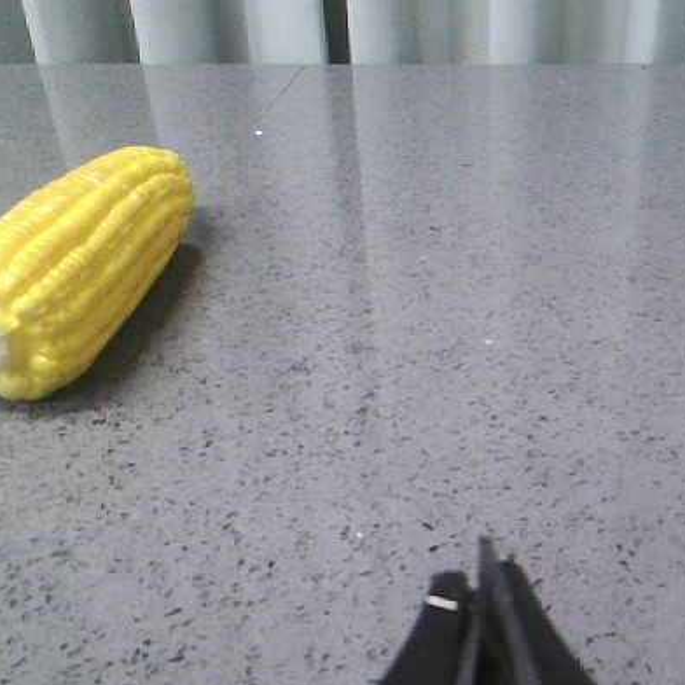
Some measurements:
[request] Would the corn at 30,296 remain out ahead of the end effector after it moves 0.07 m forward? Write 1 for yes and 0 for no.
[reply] 1
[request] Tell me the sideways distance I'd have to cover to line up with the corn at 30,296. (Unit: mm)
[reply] 129 mm left.
